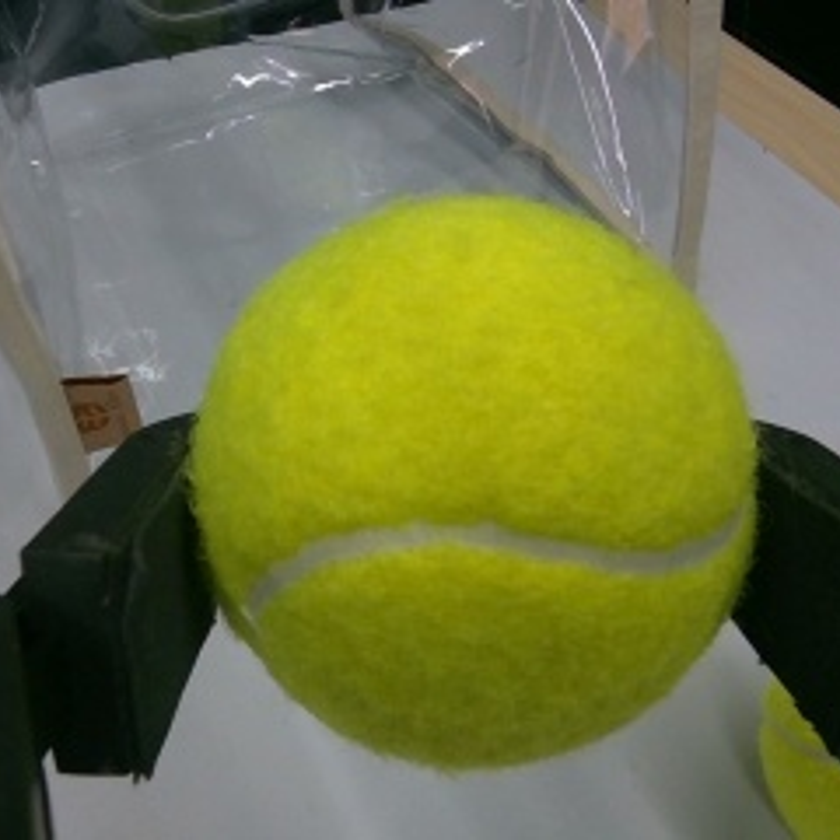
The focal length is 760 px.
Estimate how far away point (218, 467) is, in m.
0.073
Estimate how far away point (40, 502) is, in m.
0.248
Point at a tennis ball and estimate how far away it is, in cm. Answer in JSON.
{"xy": [474, 463], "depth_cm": 6.1}
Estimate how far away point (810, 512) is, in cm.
7.8
